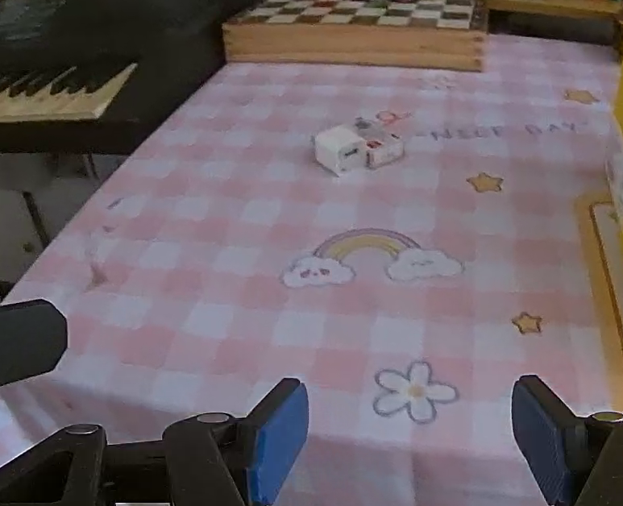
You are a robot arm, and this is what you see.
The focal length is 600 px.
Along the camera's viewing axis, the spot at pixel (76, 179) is 1122 mm out.
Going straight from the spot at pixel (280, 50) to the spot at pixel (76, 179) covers 654 mm.
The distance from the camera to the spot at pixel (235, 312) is 339 mm.
